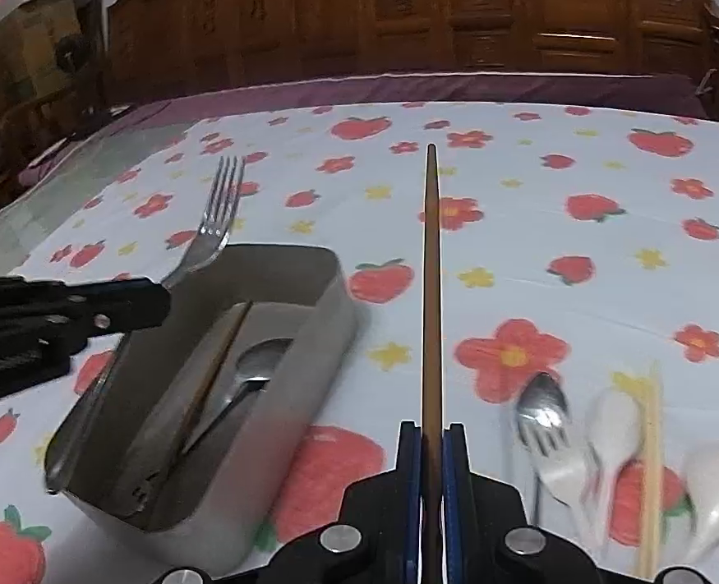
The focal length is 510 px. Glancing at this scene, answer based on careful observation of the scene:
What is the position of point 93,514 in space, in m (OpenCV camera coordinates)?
(-0.147, 0.115, 0.226)

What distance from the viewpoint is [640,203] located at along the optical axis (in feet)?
1.32

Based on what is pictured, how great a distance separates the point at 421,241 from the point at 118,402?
0.26 metres

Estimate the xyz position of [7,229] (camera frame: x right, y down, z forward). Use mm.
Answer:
(-629, -116, 734)

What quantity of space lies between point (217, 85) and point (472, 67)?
88.5 cm

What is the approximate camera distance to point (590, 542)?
0.638ft

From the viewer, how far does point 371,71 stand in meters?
1.35

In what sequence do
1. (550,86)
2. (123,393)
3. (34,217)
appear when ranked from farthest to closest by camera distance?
(550,86)
(34,217)
(123,393)

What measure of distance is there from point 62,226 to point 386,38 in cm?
101.7

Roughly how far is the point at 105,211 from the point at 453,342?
0.55m

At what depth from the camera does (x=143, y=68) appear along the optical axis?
1.73 metres

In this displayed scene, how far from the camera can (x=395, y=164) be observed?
54.2 centimetres

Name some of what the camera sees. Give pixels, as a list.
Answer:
- dark chopstick (431, 295)

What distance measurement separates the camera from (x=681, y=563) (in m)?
0.17

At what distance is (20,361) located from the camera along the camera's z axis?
12.8 cm

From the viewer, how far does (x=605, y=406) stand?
0.789 ft

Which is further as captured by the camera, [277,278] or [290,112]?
[290,112]

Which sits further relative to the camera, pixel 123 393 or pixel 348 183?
pixel 348 183
